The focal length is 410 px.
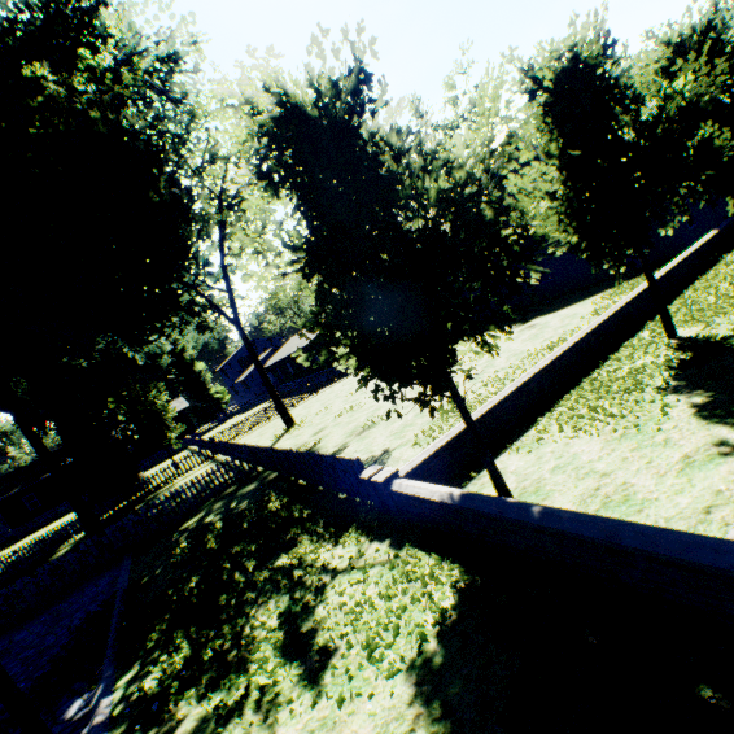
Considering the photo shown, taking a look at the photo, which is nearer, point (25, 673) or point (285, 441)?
point (25, 673)

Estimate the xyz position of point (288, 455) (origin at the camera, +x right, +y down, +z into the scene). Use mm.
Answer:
(-2615, 3012, 13894)

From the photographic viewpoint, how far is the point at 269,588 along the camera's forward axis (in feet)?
27.0

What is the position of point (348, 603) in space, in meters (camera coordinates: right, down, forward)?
(-0.30, 3.81, 6.50)

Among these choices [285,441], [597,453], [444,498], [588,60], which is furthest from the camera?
[285,441]

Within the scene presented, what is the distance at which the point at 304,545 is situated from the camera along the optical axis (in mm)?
9117

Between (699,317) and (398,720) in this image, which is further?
(699,317)

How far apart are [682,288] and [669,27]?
848 cm

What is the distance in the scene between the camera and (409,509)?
7769mm

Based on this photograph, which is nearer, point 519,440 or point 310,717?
point 310,717

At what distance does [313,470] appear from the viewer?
40.3 feet

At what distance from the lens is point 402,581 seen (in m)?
6.29

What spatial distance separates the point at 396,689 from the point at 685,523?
13.0ft

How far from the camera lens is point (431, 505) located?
22.8 feet

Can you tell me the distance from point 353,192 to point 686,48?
45.1 ft

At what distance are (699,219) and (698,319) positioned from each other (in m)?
14.1

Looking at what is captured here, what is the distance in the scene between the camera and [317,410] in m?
28.3

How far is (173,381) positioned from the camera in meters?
69.3

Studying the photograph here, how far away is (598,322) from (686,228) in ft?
40.9

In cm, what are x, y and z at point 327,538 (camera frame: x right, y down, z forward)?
(-85, 372, 882)

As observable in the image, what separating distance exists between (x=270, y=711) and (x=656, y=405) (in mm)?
8076

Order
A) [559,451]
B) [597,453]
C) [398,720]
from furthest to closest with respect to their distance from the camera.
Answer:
[559,451], [597,453], [398,720]

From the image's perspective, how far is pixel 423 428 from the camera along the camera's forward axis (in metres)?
13.2
